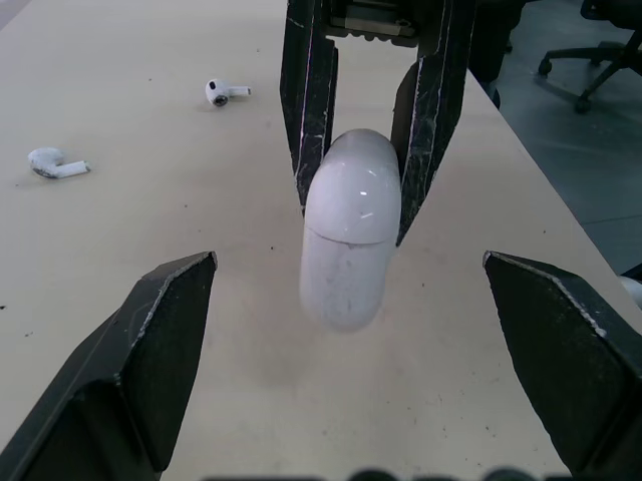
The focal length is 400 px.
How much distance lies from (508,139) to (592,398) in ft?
0.689

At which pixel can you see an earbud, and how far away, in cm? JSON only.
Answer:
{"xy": [226, 90], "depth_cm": 25.6}

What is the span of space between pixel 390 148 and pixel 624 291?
0.447 ft

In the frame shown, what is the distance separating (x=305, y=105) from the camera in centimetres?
10.4

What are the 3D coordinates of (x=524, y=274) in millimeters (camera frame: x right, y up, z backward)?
(44, -7, -84)

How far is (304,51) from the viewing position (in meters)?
0.104

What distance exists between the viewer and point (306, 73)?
0.339 ft

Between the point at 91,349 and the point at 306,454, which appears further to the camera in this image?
the point at 306,454

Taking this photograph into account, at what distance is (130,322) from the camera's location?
0.213 ft

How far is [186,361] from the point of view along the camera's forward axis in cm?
7.8

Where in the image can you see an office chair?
(592,50)

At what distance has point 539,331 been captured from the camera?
0.258ft

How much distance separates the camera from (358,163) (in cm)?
8.9

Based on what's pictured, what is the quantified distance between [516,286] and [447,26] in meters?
0.069

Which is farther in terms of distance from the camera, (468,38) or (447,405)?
(447,405)

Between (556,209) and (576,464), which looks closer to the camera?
(576,464)

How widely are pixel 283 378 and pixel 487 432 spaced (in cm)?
7.0

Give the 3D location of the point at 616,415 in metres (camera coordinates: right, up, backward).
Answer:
(0.046, -0.027, -0.060)

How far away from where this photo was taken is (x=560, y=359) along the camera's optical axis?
0.237 ft
